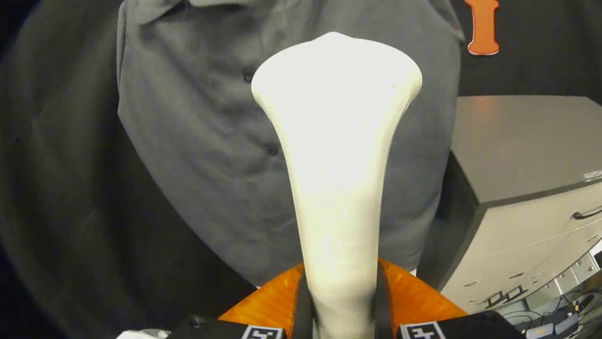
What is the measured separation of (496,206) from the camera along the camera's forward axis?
0.222 metres

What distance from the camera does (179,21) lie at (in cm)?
21.8

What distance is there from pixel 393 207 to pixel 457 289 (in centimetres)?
34.0

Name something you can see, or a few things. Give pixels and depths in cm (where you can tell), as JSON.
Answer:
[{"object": "black cloth wall", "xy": [55, 147]}, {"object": "cream-white garment steamer", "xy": [336, 133], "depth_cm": 10.5}, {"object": "dark grey button-front shirt", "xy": [192, 109], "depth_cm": 28.1}]

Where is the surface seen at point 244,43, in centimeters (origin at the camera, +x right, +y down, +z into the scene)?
(-6.9, -15.6, 23.6)

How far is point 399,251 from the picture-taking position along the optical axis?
1.203 ft

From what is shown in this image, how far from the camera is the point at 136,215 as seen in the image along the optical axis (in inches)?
27.36

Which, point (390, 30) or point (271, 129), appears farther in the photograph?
point (271, 129)

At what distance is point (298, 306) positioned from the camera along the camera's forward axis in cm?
9.5

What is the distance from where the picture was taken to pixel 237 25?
22.3cm

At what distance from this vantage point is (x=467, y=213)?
25.8cm

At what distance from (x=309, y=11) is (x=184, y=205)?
1.146 feet

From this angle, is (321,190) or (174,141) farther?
(174,141)

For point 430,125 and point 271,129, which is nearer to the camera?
point 430,125

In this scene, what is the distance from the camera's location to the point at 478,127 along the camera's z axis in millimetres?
336

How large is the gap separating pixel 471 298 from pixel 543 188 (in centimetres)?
50.0

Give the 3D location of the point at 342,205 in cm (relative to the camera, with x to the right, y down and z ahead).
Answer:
(1.8, 1.8, 10.5)

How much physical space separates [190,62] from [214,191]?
7.89 inches
